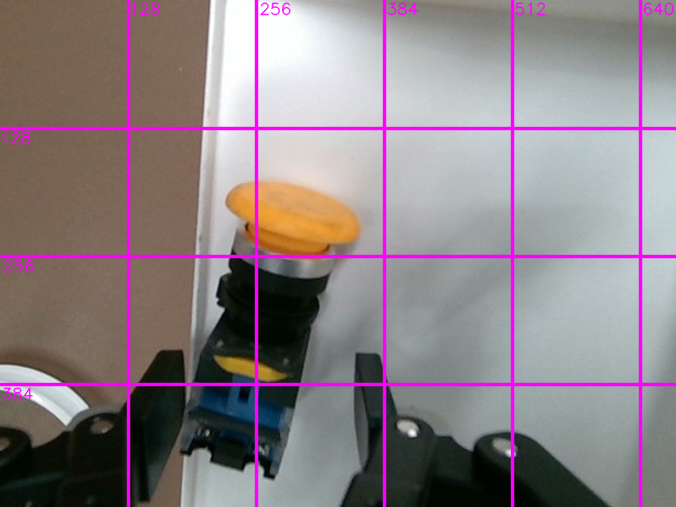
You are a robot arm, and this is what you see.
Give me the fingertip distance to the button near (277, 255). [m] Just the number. 0.047
